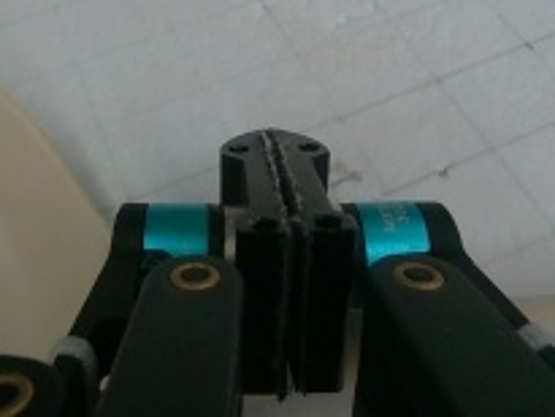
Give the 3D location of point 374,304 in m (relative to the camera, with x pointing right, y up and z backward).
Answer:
(0.011, -0.011, -0.070)

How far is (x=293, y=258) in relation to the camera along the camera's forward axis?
0.078 meters

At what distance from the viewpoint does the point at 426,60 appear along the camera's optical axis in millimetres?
132

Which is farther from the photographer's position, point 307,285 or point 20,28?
point 20,28

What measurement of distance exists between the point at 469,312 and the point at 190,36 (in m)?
0.093

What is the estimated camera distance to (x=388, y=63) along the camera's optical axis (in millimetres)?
131

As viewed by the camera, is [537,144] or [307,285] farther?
[537,144]

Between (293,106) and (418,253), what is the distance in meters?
0.056

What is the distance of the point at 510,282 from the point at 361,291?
0.043 metres

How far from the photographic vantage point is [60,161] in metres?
0.100

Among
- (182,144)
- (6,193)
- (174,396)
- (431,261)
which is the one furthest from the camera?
(182,144)

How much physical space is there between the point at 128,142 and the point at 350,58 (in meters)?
0.052

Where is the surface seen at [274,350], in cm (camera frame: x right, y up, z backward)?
(-0.1, -1.8, -7.9)

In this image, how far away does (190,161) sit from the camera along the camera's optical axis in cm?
11.8

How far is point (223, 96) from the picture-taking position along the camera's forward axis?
12.5cm

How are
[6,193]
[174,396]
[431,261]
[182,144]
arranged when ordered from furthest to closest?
[182,144] > [6,193] > [431,261] > [174,396]

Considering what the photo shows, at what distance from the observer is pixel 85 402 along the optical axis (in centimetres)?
6.5

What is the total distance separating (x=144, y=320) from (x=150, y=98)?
0.239 ft

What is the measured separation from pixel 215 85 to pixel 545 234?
71 mm

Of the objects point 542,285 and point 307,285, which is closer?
point 307,285

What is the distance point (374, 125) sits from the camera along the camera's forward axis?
12.4 centimetres

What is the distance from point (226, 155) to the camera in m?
0.091

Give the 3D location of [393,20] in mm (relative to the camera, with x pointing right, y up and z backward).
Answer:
(27, 44, -137)
